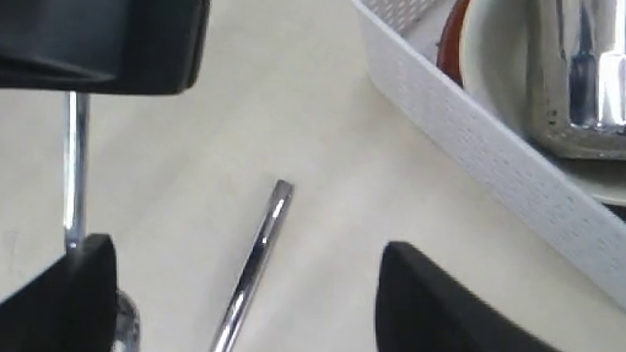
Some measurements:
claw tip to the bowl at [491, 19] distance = 7.9 inches
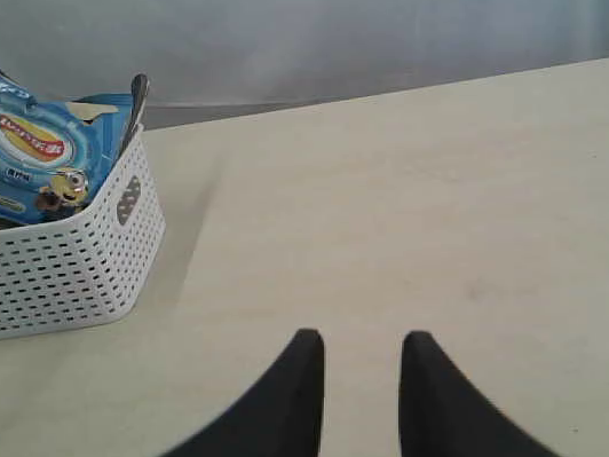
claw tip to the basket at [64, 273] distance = 12.1 inches
